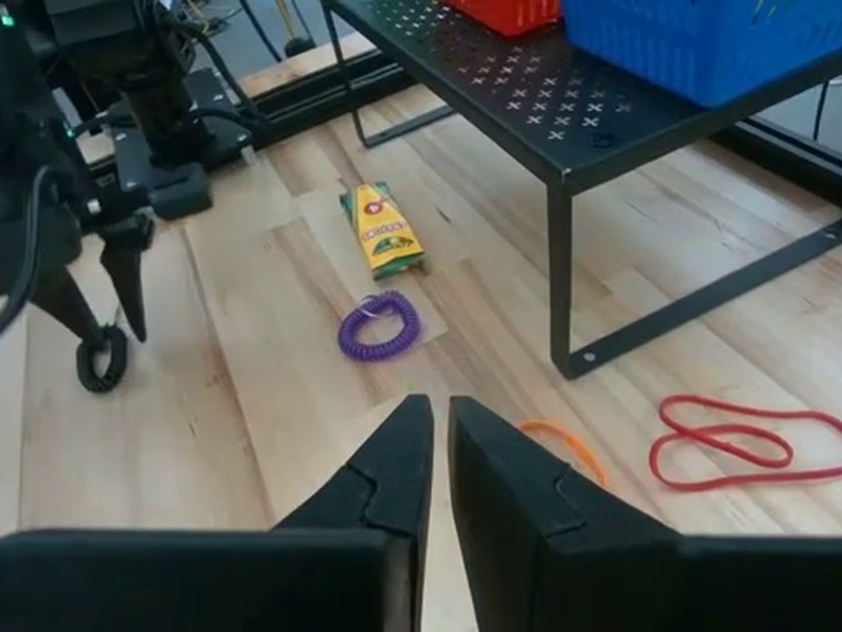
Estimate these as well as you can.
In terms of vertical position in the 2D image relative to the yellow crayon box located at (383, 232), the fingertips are further down.
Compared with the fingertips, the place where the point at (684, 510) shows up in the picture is lower.
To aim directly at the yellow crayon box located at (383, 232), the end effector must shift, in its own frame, down.
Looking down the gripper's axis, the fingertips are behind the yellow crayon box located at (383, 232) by 30.1 centimeters.
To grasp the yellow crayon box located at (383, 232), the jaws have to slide left.
